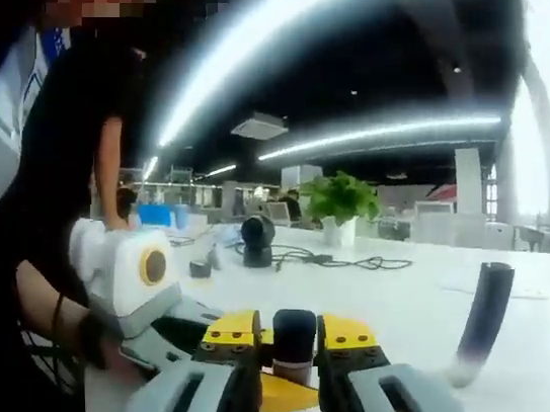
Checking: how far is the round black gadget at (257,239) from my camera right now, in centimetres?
The round black gadget at (257,239) sits about 56.1 centimetres away.

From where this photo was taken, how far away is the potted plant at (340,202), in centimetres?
79.6 centimetres.

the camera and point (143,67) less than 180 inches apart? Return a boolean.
true

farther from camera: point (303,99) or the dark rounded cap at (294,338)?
The farther one is point (303,99).

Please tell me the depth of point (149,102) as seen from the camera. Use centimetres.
The depth is 280.9 centimetres.

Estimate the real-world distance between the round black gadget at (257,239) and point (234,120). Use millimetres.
~3692 millimetres

